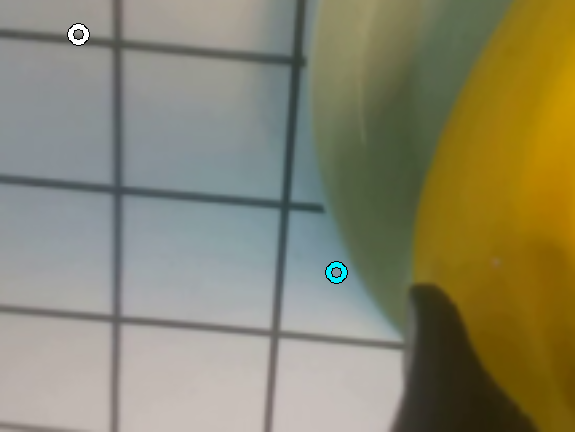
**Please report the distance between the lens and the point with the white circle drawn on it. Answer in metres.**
approximately 0.173 metres

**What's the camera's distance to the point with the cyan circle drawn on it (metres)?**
approximately 0.189 metres

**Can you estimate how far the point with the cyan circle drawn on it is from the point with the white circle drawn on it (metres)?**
approximately 0.098 metres

